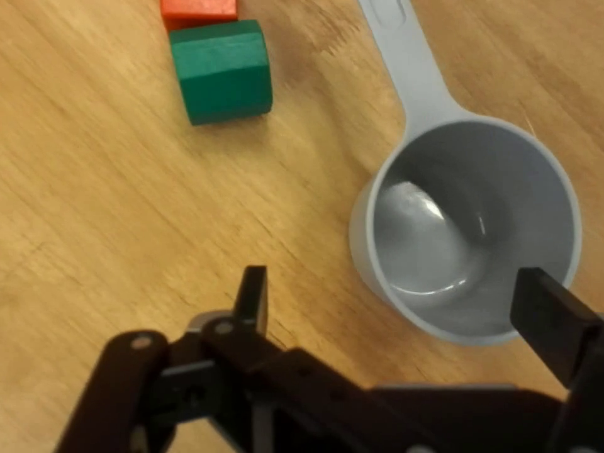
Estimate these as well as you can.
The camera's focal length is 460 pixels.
Query: Looking at this photo, what's the depth of the surface at (600, 235)? (in centimeters) Leave out the unit.
Result: 24.4
Query: What distance separates the surface at (535, 224) from the camera? (in centimeters) Leave out the unit.
Result: 19.5
Query: Estimate the true distance between the surface at (222, 107) and the surface at (600, 235). (in centimeters) Leave out the unit.
Result: 20.5
Query: Quick check: how far is the surface at (526, 166) from the surface at (31, 232)? (in centimeters) Leave out the unit.
Result: 21.6
